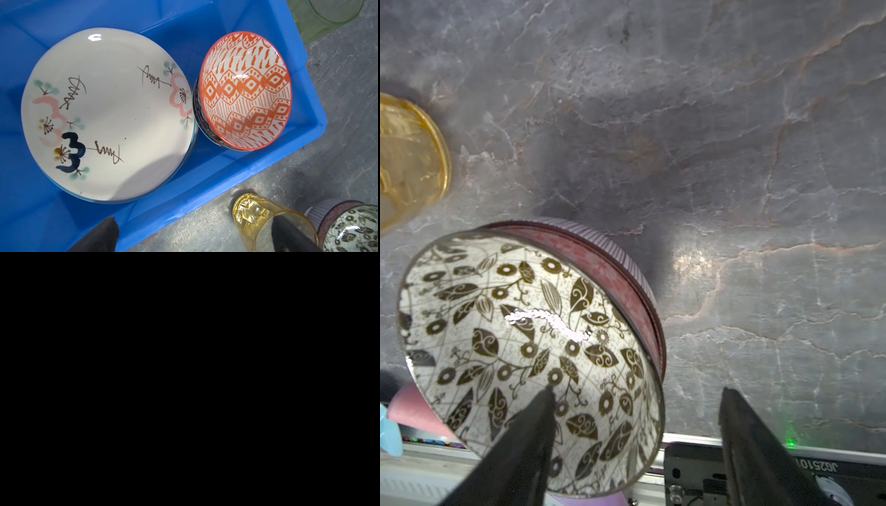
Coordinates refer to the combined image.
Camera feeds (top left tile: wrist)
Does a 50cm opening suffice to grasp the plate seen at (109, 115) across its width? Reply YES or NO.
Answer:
YES.
